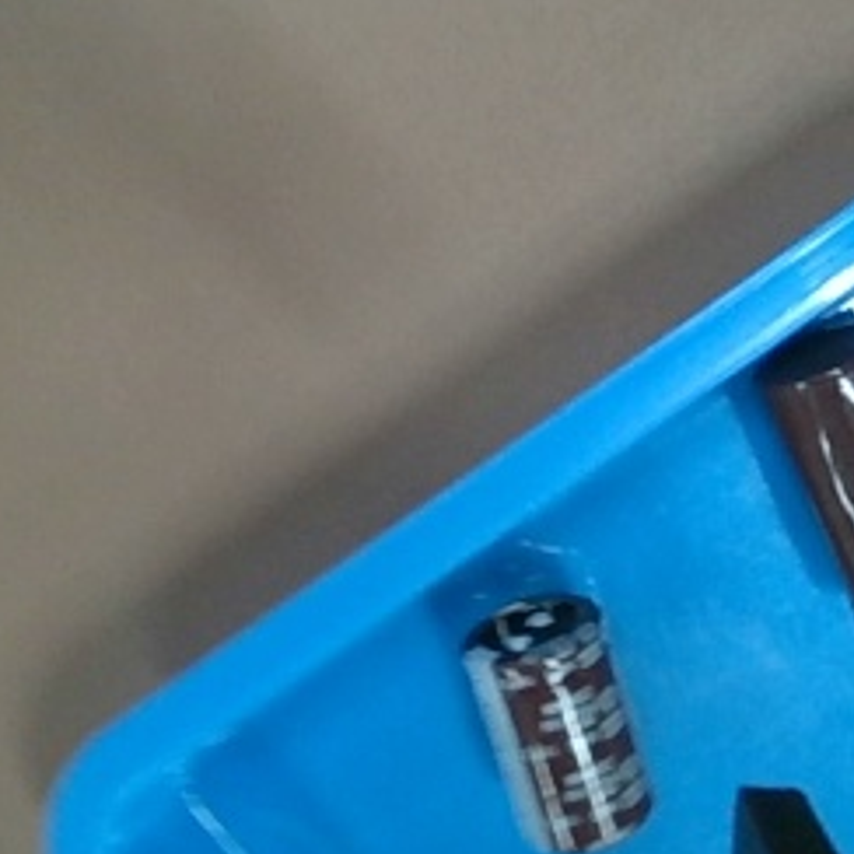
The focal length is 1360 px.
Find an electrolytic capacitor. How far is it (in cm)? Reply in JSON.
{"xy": [537, 663], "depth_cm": 26.6}
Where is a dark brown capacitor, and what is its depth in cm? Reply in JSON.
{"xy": [834, 386], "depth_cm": 25.4}
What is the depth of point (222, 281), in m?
0.285
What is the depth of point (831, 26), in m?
0.271
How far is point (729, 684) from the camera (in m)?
0.300
